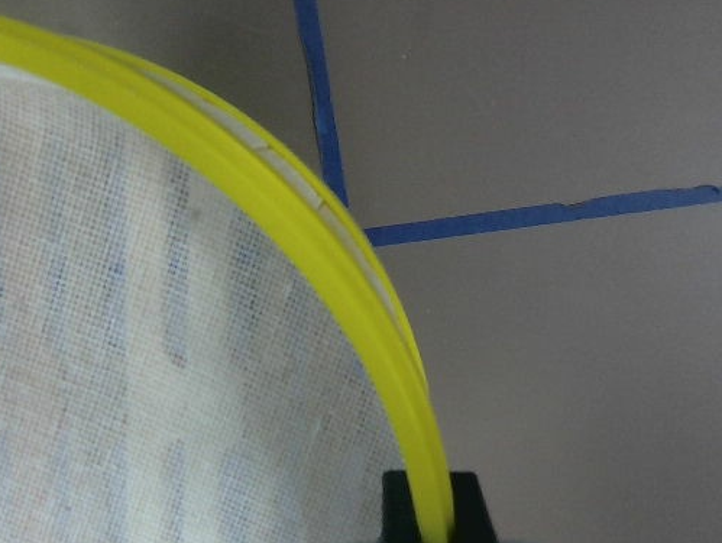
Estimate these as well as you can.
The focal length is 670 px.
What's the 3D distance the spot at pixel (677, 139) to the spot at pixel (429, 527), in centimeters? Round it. 25
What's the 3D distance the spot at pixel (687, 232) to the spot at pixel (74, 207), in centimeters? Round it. 28
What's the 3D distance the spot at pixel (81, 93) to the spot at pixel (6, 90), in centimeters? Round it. 5
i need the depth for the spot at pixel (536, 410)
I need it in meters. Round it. 0.35
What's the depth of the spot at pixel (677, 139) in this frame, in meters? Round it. 0.31
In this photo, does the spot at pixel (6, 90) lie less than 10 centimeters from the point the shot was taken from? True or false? false
